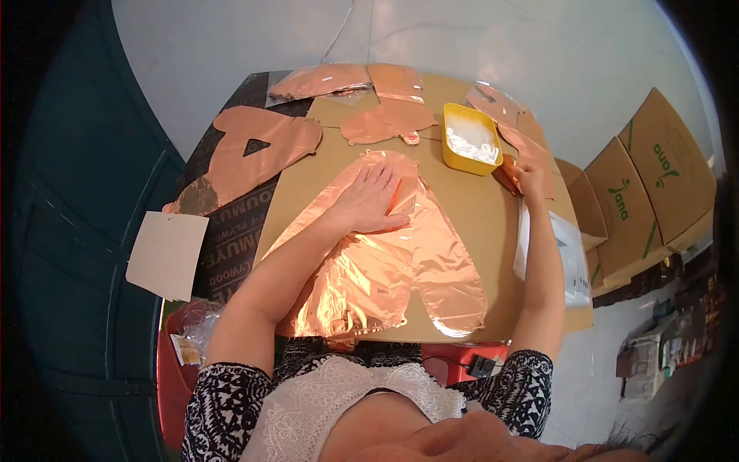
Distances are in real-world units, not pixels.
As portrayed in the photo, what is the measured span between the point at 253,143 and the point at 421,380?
0.603 metres

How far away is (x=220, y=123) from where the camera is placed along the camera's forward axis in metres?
0.536

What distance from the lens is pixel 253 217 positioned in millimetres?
421

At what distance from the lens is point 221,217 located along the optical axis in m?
0.415

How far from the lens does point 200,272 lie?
365 millimetres

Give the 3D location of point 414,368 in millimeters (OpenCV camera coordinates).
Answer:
(61, 206, 305)

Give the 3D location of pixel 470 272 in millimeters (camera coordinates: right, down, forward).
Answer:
(174, 77, 394)

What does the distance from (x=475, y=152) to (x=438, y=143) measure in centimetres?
10.9

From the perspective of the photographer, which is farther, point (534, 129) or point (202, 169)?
point (534, 129)

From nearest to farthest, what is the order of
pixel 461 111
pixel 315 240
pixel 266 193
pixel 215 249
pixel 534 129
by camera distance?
pixel 315 240
pixel 215 249
pixel 266 193
pixel 461 111
pixel 534 129

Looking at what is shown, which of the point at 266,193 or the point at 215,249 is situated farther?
the point at 266,193

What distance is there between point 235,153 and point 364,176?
332 millimetres

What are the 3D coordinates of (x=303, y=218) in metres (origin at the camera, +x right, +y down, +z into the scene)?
(-0.127, -0.020, 0.418)

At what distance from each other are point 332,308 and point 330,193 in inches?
8.34

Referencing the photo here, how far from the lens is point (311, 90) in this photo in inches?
22.67

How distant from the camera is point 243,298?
0.265m

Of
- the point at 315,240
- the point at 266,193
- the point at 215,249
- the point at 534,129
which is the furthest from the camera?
the point at 534,129

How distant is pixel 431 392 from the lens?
0.818ft

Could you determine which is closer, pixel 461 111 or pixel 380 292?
pixel 380 292

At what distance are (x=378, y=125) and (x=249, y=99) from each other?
433 millimetres

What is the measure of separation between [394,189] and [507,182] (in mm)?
278

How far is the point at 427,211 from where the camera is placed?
0.444m

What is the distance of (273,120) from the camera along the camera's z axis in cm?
54.1
